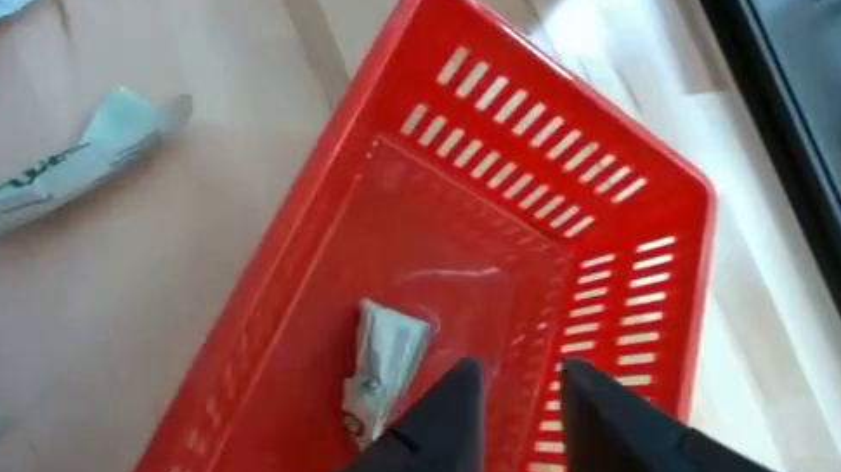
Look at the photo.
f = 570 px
the red basket at (x=501, y=243) camera range - 8.0 inches
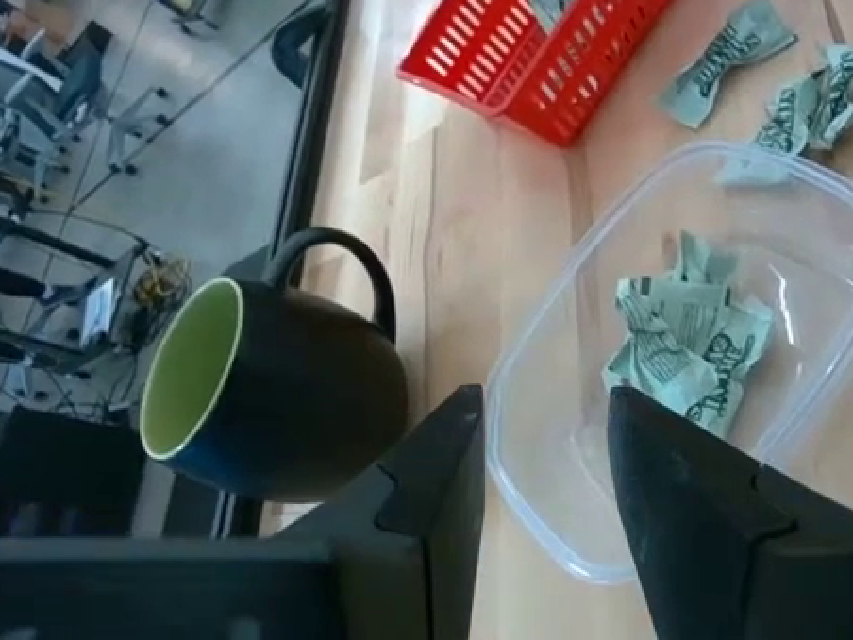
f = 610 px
the red basket at (x=548, y=46) camera range - 10.9 inches
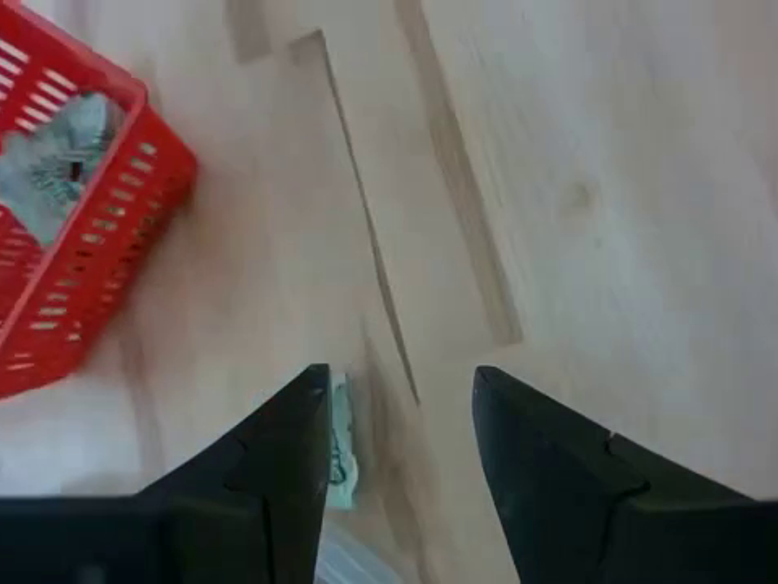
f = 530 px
the tub at (x=4, y=276) camera range - 10.8 inches
